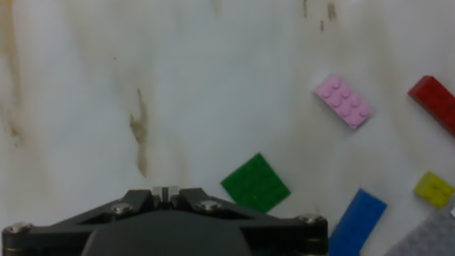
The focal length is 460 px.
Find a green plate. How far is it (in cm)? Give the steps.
Pixel: (256, 181)
Endpoints: (240, 167), (271, 208)
Span in pixels = sqrt((271 - 240)**2 + (208 - 167)**2) = 51 px
Actual span ~ 3.2 cm
Distance = focal length * actual span / span in pixels = 460 * 3.2 / 51 = 28.9 cm
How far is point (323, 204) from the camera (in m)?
0.295
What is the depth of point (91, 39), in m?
0.298
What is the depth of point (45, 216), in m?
0.302
